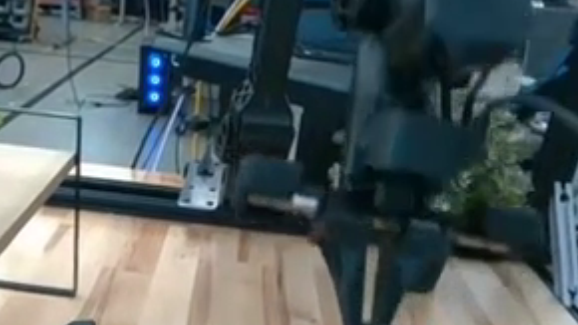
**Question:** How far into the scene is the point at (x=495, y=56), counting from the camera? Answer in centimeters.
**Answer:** Approx. 35.4cm.

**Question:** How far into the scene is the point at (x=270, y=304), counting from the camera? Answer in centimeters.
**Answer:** Approx. 64.1cm.

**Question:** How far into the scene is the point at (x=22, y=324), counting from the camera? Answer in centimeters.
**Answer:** Approx. 54.3cm.

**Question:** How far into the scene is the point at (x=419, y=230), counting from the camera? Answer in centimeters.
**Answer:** Approx. 38.8cm.

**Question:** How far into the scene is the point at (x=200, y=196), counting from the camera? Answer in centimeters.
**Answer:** Approx. 82.5cm.

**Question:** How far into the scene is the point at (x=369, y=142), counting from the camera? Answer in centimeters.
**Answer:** Approx. 38.5cm.

